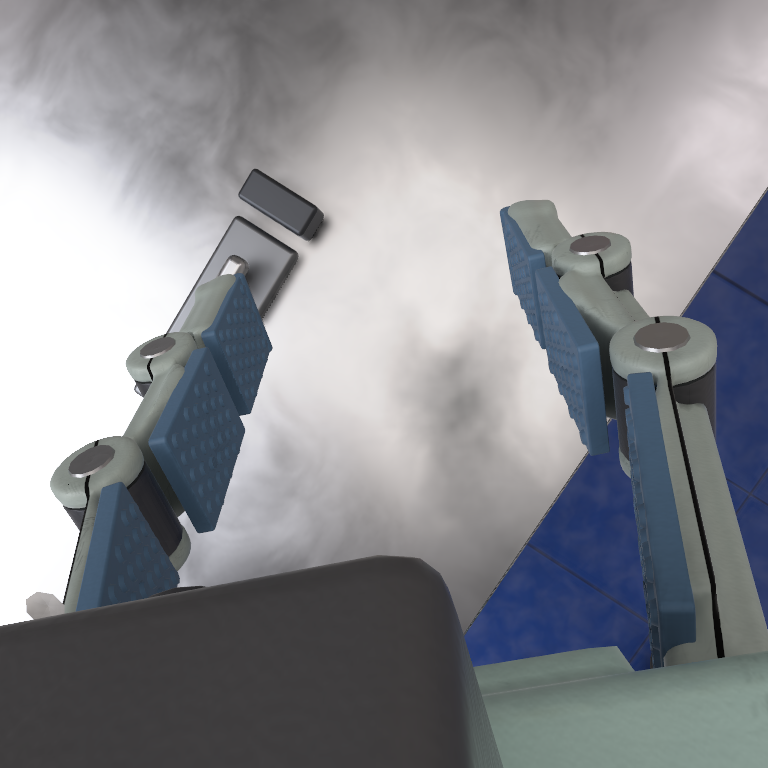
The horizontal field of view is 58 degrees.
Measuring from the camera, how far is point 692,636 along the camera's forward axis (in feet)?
0.239

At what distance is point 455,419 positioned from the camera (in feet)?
1.505

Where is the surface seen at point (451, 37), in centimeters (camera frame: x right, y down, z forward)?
(4.3, -22.3, 44.6)

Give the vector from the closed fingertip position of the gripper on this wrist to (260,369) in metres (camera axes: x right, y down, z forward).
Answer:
(-0.032, 0.013, 0.011)

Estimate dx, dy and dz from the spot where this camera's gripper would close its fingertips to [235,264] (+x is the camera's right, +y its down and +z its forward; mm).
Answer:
(-92, -58, 263)

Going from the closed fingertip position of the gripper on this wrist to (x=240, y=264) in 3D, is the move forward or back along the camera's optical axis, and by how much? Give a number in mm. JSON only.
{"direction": "forward", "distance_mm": 263}

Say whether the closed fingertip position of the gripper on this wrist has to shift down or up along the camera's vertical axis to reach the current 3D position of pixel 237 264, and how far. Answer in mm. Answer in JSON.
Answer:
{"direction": "up", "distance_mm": 58}

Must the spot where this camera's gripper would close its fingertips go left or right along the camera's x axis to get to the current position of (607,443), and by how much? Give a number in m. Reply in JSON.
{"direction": "right", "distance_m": 0.042}

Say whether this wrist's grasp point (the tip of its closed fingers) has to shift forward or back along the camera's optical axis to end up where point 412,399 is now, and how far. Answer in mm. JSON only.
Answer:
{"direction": "forward", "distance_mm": 290}

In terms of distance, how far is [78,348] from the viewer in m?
0.486

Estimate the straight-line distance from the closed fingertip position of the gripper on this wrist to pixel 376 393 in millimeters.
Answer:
293

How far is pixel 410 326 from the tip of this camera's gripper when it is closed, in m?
0.289

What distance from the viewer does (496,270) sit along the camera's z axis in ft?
1.478

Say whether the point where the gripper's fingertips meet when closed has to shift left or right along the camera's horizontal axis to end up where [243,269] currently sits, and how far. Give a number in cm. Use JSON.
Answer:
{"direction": "left", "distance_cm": 8.7}

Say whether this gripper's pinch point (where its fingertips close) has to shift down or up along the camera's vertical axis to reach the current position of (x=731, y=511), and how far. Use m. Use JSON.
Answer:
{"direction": "down", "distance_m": 0.033}

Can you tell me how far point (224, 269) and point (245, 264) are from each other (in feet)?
0.044

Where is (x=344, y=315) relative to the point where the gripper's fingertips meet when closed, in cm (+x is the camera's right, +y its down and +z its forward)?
(-2.5, -2.9, 29.2)

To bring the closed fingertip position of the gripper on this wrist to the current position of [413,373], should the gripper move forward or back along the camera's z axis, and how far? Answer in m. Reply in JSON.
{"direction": "forward", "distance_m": 0.289}
